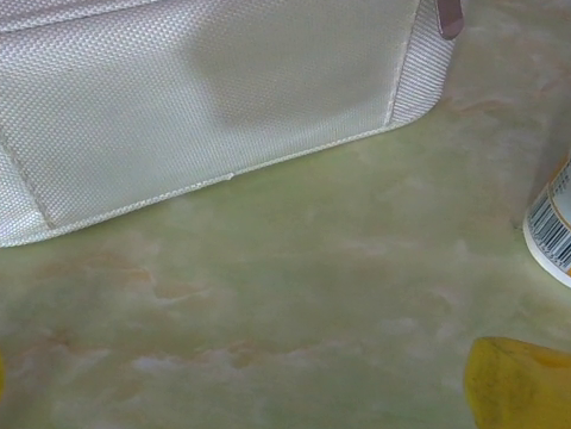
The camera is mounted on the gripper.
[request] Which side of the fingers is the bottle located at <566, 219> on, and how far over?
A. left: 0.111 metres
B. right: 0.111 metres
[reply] B.
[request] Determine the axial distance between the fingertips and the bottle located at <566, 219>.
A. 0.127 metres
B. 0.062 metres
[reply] B.
